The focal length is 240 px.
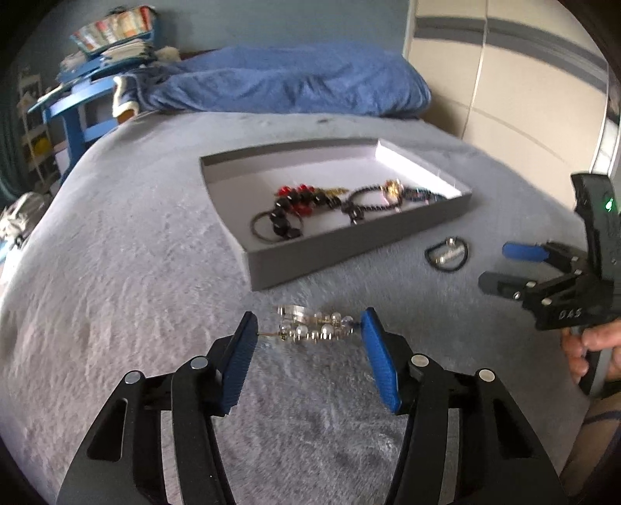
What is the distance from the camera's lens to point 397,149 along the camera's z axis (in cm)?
34.3

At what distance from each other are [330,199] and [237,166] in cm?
13.1

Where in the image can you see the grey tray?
[349, 255]

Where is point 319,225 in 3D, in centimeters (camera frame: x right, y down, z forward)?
(0.8, -2.8, 21.7)

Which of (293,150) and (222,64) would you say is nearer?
(293,150)

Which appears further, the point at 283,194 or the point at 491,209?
the point at 491,209

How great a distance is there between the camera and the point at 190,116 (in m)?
0.640

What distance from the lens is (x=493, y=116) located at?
94.0 cm

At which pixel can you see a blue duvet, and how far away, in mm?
(295, 84), 776 mm

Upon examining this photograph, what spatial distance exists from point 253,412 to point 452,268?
196 millimetres

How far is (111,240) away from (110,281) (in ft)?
0.191

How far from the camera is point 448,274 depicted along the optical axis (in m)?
0.187

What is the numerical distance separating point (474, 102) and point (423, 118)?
0.514 metres

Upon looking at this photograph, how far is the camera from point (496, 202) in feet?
1.105

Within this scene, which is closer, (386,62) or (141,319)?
(141,319)

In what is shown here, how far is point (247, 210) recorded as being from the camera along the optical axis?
8.97 inches

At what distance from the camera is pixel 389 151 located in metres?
0.356

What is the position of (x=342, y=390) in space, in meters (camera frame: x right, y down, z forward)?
(0.017, 0.071, 0.113)

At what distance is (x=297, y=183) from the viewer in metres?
0.278

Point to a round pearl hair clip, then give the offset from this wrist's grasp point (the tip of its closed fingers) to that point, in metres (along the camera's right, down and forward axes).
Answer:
(311,331), offset (0.000, 0.009, 0.004)

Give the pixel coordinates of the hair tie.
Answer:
(446, 255)
